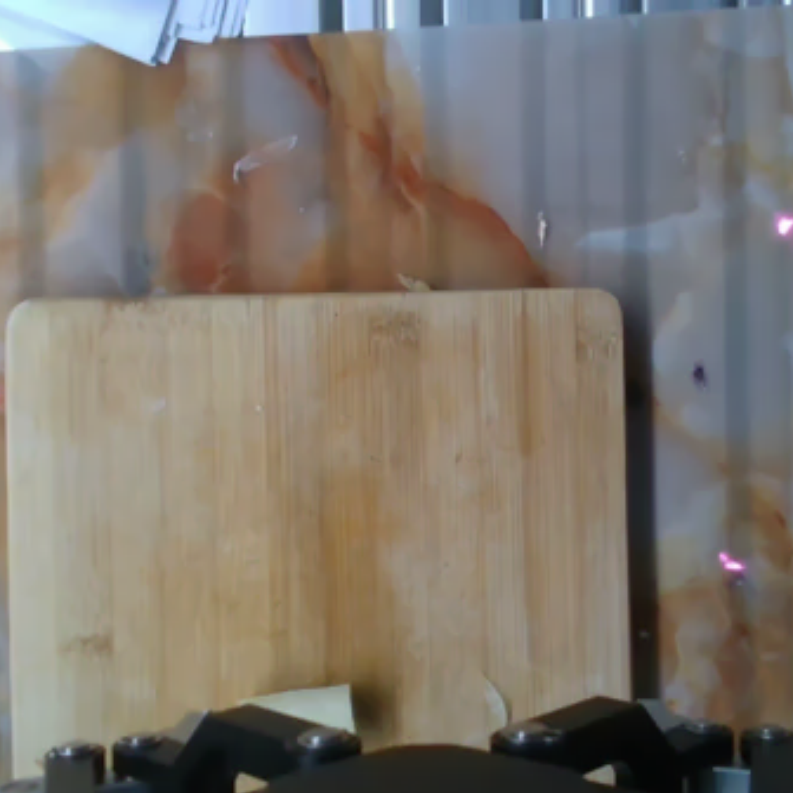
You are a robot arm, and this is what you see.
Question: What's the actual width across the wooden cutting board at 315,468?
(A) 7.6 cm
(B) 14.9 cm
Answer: (B) 14.9 cm

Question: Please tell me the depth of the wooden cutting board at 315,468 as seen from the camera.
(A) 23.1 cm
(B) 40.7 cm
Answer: (B) 40.7 cm

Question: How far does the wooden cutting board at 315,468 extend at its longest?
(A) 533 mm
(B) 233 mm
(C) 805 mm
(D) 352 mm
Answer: (B) 233 mm

